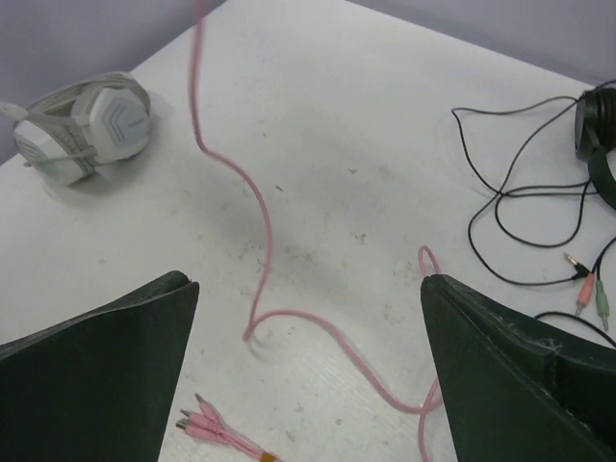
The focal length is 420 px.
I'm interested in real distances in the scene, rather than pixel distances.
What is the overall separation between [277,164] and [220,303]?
7.64 inches

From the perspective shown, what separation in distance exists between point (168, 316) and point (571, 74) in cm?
60.6

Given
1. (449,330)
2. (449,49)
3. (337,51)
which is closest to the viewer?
(449,330)

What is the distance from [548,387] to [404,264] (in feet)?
1.208

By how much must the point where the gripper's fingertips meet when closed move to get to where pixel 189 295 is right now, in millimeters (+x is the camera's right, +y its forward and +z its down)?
(-40, -5, 4)

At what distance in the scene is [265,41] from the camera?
68.3cm

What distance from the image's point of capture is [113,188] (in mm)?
568

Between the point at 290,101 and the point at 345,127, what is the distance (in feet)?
0.324

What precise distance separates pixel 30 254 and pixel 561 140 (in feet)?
2.186

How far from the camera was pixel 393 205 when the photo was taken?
18.64 inches

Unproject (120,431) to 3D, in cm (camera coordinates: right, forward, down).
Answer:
(-4.2, 9.4, 4.5)

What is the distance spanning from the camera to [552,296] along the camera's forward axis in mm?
388

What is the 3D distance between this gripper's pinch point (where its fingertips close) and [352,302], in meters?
0.282

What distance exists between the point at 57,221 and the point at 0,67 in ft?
0.838

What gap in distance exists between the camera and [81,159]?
1.694 ft

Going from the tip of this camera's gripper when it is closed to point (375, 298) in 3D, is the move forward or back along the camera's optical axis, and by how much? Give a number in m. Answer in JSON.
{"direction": "forward", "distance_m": 0.270}

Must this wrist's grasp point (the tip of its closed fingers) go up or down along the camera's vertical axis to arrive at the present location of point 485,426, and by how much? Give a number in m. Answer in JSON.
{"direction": "down", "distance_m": 0.028}

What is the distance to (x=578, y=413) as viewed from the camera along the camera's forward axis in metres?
0.062

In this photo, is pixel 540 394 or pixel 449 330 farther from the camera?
pixel 449 330

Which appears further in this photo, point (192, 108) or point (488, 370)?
point (192, 108)

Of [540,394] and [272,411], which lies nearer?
[540,394]

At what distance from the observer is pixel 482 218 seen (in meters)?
0.445

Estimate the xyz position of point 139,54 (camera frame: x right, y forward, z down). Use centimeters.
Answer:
(-29.8, 73.8, -31.2)

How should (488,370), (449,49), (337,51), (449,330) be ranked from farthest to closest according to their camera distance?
(337,51)
(449,49)
(449,330)
(488,370)

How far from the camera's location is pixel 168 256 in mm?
493

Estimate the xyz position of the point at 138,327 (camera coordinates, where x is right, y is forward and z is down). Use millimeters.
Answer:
(-42, 103, 24)

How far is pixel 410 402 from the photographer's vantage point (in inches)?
14.32
